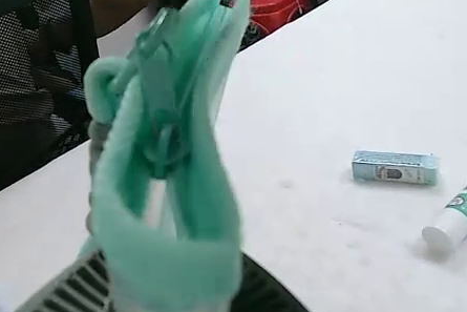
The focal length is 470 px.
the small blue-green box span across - 2.1 centimeters
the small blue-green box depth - 33.6 centimeters
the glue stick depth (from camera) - 29.1 centimeters
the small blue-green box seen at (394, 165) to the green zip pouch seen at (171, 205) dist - 27.5 centimeters
